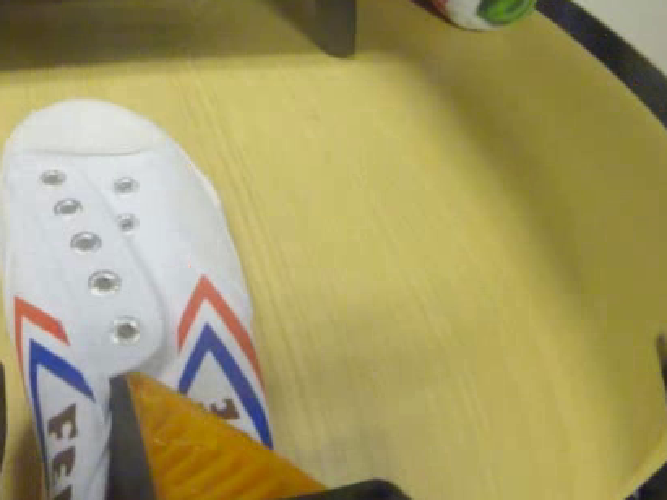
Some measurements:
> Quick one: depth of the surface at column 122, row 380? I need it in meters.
0.129 m.
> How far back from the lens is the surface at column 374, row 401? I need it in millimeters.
202 mm.
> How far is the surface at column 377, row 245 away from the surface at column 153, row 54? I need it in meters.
0.191 m.
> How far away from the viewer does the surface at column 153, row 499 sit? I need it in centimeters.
8.7 cm.
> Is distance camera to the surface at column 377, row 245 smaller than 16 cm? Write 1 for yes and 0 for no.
0
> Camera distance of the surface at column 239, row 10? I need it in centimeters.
35.4 cm.
